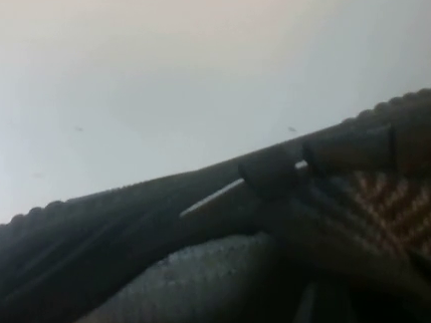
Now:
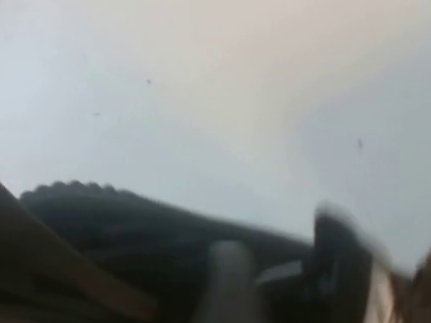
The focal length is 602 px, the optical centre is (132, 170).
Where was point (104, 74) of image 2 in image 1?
[36, 135]
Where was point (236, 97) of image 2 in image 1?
[165, 119]
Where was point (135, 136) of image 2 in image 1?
[82, 186]
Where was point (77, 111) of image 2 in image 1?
[21, 179]
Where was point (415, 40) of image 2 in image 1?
[314, 14]
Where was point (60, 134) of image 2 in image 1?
[11, 206]
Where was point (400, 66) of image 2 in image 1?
[307, 43]
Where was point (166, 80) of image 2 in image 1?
[95, 123]
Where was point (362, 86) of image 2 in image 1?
[278, 73]
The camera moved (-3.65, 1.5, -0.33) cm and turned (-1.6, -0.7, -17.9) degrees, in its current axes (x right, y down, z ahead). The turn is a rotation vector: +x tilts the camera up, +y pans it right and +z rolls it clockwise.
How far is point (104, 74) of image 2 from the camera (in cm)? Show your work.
Same point in image 1: (36, 135)
Lens distortion: small
Corrected for the turn = (36, 135) rotated by (1.6, 0.7, 17.9) degrees = (61, 92)
Shift in x = 61 - 104 = -43 px
Pixels from centre = 61 - 132 = -71 px
Depth = (focal length * move right - pixels from centre * move ahead) / shift = (602 * (-3.65) - (-71) * (-0.33)) / (-43) = (-2197.3 - 23.43) / (-43) = -2220.73 / (-43) = 51.6 cm
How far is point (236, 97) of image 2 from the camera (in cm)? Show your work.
Same point in image 1: (165, 119)
Lens distortion: small
Corrected for the turn = (165, 119) rotated by (1.6, 0.7, 17.9) degrees = (189, 116)
Shift in x = 189 - 236 = -47 px
Pixels from centre = 189 - 132 = 57 px
Depth = (focal length * move right - pixels from centre * move ahead) / shift = (602 * (-3.65) - 57 * (-0.33)) / (-47) = (-2197.3 - (-18.81)) / (-47) = -2178.49 / (-47) = 46.4 cm
